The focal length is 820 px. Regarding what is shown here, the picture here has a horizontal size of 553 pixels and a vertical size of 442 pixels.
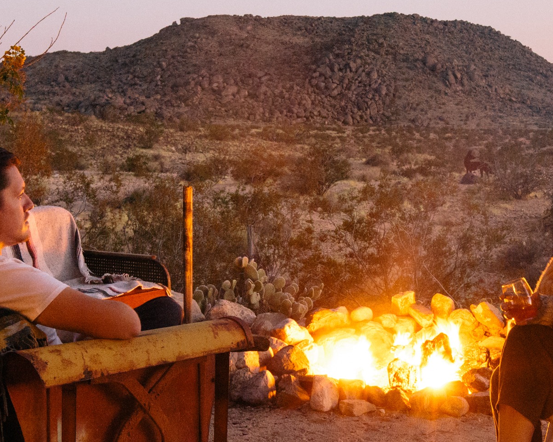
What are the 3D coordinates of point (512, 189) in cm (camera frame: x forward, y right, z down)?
(1575, 458, -60)

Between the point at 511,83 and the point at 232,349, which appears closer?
the point at 232,349

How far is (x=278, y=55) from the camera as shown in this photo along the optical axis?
5849 cm

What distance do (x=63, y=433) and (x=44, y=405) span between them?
0.12 m

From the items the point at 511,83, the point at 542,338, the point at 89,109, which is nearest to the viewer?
the point at 542,338

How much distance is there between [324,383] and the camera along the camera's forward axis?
4692 millimetres

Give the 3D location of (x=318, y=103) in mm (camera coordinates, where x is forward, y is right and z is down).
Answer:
(50965, 2628, -7289)

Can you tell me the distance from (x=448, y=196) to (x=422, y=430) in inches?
446

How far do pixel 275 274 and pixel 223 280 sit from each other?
0.55 meters

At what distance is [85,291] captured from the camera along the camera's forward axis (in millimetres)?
3928

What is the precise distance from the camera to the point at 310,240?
8.33 metres

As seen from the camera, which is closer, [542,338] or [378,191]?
[542,338]

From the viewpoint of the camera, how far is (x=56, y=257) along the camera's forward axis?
448 cm

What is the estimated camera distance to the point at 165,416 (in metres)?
2.65

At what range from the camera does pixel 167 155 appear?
20.4 meters

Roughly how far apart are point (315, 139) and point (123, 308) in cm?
2774

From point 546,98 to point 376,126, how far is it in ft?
64.3

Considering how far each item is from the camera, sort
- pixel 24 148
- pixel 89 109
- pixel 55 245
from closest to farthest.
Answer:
pixel 55 245 → pixel 24 148 → pixel 89 109

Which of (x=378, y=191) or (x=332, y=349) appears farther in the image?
(x=378, y=191)

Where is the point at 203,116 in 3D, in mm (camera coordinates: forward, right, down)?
(47553, -4178, -6033)

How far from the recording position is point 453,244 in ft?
33.8

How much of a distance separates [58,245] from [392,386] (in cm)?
206

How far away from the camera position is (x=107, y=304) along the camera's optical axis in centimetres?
235
